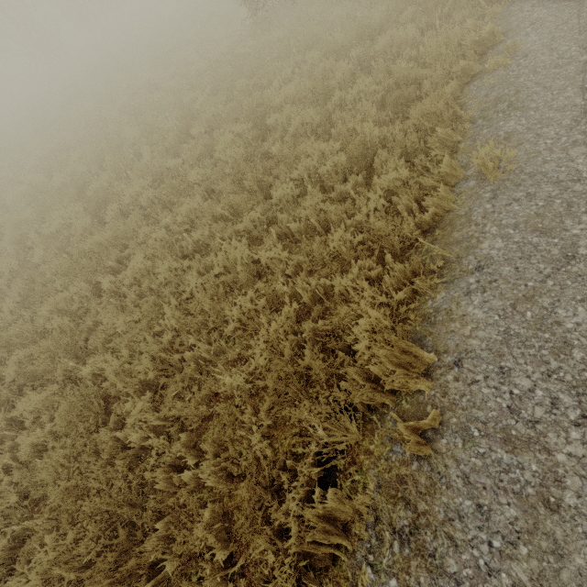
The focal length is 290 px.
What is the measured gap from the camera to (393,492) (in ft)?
7.55

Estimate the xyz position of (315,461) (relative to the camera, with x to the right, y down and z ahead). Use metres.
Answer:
(0.21, 1.66, 2.90)

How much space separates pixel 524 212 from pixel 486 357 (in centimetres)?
166

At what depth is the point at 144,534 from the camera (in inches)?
121

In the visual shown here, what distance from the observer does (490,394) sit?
2.28 meters

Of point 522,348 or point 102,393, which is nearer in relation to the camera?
point 522,348

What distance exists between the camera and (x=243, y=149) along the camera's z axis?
5992mm

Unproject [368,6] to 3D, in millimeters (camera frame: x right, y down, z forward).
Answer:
(2246, -8614, 8820)

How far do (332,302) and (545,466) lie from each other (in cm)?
249

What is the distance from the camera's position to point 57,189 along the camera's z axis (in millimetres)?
10094

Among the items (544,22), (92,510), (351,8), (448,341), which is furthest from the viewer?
(351,8)

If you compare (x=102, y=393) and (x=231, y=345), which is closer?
(x=231, y=345)

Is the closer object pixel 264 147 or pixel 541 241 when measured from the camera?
pixel 541 241

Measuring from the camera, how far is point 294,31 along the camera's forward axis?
9836 mm

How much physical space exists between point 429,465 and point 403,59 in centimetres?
759

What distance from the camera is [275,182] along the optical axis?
5.36 metres

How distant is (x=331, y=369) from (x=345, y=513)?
50.2 inches

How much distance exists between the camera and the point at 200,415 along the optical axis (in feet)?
11.6

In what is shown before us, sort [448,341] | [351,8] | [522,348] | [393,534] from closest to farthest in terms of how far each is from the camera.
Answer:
1. [393,534]
2. [522,348]
3. [448,341]
4. [351,8]

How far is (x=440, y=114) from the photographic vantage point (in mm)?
4555

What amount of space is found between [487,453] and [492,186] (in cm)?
281
